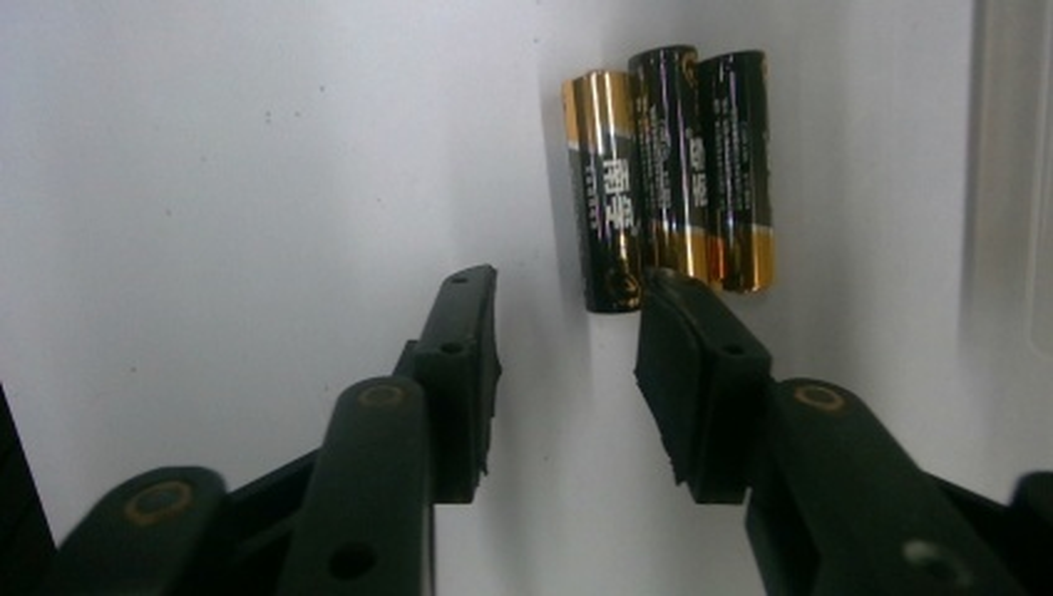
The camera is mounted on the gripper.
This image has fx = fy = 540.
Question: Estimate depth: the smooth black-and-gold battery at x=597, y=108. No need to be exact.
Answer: About 11 cm from the camera.

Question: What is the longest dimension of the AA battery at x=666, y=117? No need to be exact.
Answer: Roughly 4 cm at its longest.

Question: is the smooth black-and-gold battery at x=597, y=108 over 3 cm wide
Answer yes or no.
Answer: no

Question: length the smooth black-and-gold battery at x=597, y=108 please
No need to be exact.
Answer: It's about 5 cm long.

